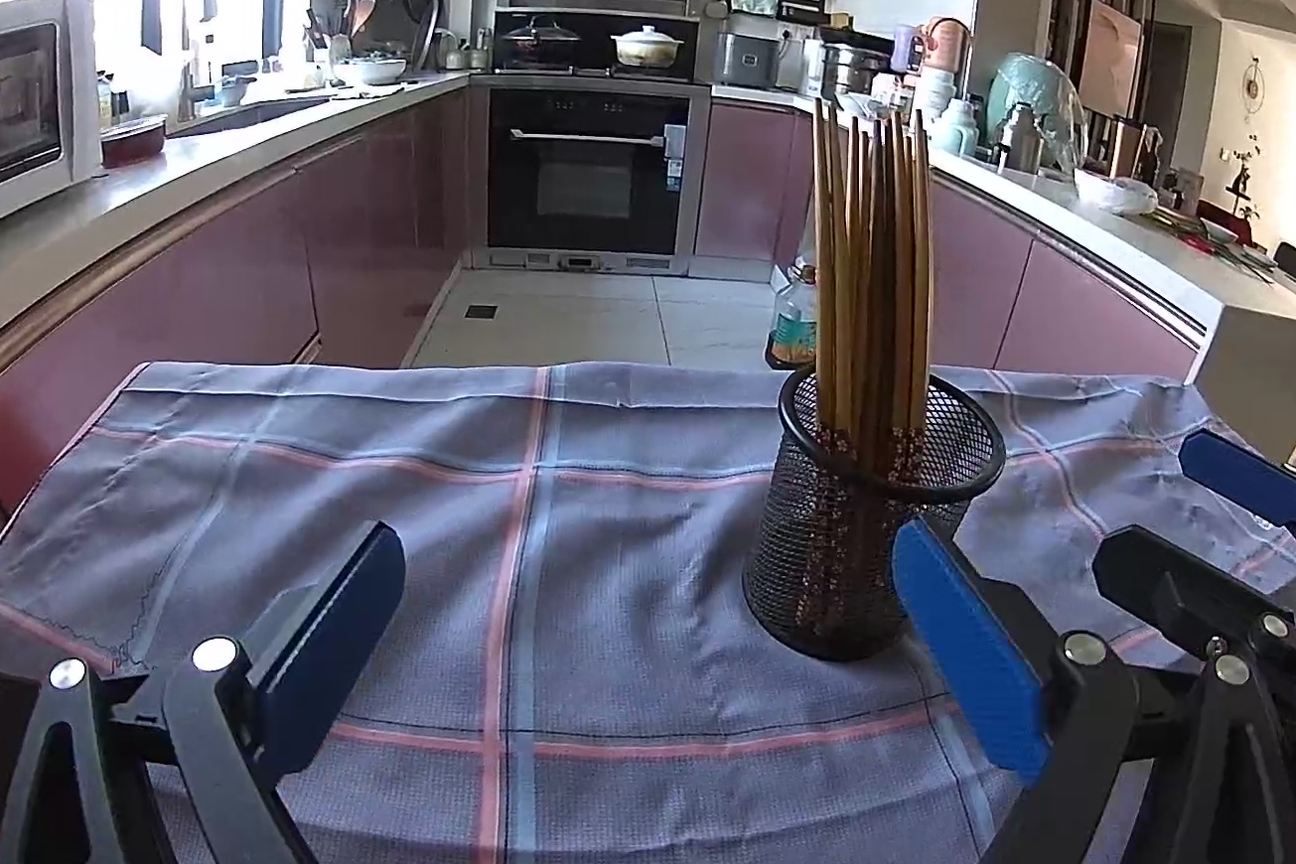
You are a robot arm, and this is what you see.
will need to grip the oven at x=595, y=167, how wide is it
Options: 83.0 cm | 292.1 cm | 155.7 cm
83.0 cm
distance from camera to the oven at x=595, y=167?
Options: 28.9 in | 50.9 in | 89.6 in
89.6 in
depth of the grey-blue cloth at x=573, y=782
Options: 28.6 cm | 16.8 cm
16.8 cm
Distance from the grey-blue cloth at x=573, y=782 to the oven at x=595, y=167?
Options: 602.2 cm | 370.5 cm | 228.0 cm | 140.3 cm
228.0 cm
